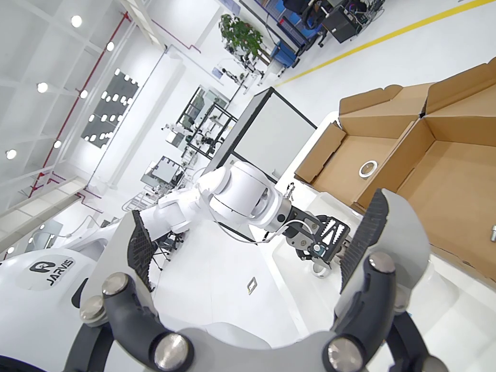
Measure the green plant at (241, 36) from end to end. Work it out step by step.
Actual size ≈ 101.8 cm
Edge pixels: (219, 23), (260, 47)
Size in pixels = √((260 − 219)² + (47 − 23)²) = 48 px
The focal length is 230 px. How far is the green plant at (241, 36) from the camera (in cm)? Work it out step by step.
Depth = focal length × actual size ÷ size in pixels = 230 × 101.8 ÷ 48 = 487.8 cm
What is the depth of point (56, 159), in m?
5.259
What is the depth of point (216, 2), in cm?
463.8
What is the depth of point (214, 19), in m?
4.981
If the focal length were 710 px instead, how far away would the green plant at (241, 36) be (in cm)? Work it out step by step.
Depth = focal length × actual size ÷ size in pixels = 710 × 101.8 ÷ 48 = 1505.8 cm
